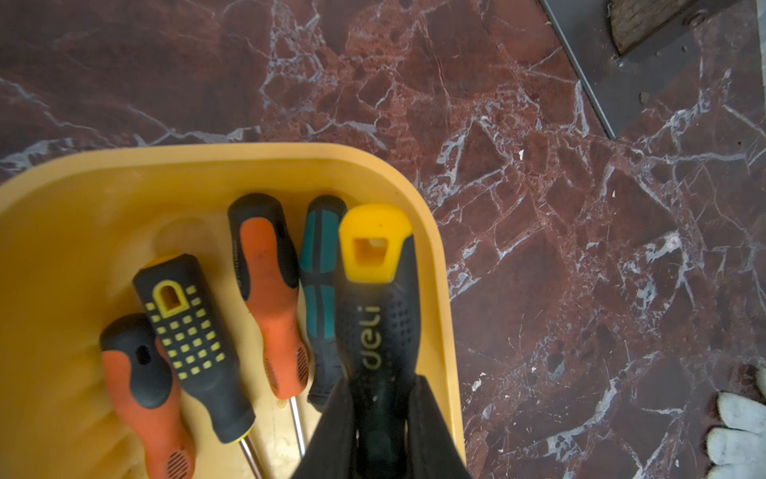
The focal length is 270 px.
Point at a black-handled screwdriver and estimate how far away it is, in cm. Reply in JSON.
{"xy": [379, 295], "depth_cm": 6.6}
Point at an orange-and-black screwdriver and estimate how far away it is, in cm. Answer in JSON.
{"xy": [142, 383], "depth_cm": 12.0}
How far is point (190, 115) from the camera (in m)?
0.150
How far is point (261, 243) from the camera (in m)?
0.129
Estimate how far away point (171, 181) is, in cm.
10.7
